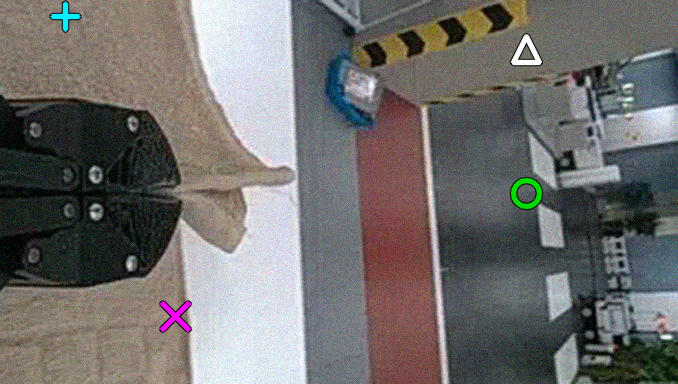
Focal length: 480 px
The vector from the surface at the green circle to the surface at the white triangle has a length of 3.82 m.
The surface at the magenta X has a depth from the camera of 0.31 m.
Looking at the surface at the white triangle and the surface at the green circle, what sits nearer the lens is the surface at the white triangle.
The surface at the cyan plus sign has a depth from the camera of 0.27 m.
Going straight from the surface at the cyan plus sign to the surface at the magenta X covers 0.19 m.
